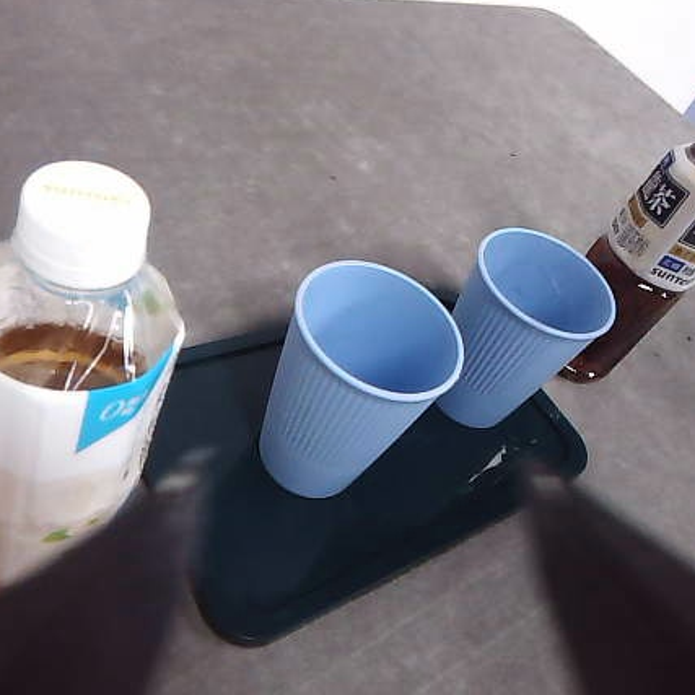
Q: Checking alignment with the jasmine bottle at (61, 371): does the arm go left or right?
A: left
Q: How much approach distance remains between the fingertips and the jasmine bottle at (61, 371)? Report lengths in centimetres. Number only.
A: 6.9
